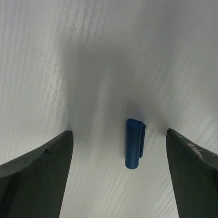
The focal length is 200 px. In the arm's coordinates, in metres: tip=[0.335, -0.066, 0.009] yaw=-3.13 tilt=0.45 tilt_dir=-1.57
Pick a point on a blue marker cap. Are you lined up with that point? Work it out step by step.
Blue marker cap: at (134, 143)
Where the gripper would land: (118, 133)
Error right in the image: about 0.012 m
Error up in the image: about -0.005 m
Image right, in the arm's axes = (cos(yaw), sin(yaw)) = (cos(-3.13), sin(-3.13)) = (-1.000, -0.012)
Image up, in the arm's axes = (-sin(yaw), cos(yaw)) = (0.012, -1.000)
Move = error right * image right + error up * image up = 0.012 * (-1.000, -0.012) + (-0.005) * (0.012, -1.000) = (-0.012, 0.005) m
Target = tip + move = (0.335, -0.066) + (-0.012, 0.005) = (0.323, -0.061) m
Distance to move = sqrt((-0.012)^2 + 0.005^2) = 0.013 m
Lined up (within 0.02 m)? 0.013 < 0.02, so yes
